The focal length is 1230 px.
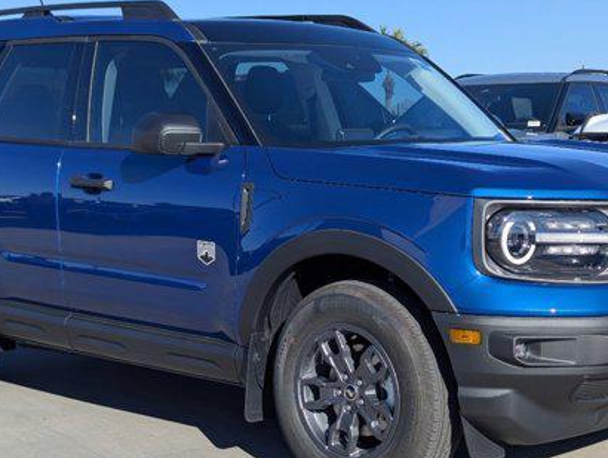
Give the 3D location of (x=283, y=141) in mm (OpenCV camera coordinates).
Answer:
(-81, -356, 5033)

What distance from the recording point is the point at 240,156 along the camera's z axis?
5002mm

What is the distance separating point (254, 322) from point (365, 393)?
23.2 inches

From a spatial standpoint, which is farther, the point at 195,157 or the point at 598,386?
the point at 195,157

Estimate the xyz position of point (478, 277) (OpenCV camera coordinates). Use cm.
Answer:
(60, 17, 422)

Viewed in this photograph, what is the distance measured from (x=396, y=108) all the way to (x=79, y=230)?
5.04 feet

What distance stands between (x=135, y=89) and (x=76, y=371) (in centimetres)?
220

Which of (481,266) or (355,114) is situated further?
(355,114)

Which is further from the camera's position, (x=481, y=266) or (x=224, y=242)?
(x=224, y=242)

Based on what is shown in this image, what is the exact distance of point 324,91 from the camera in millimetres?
5454

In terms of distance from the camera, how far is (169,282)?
17.1ft

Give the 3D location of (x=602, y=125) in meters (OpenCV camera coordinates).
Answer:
(2.42, -0.84, 9.95)

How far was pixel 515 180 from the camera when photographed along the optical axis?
426 cm

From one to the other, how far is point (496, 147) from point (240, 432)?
181cm

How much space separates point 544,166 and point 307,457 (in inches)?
56.8

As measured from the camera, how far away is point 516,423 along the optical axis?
14.0 feet

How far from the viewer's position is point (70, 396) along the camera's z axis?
6543 millimetres

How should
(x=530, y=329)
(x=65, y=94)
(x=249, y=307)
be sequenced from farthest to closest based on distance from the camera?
(x=65, y=94) > (x=249, y=307) > (x=530, y=329)

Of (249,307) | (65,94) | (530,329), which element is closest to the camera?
(530,329)

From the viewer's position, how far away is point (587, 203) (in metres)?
4.24

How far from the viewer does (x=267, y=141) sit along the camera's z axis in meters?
5.01

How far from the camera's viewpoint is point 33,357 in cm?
766

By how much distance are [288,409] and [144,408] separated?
1.58 meters
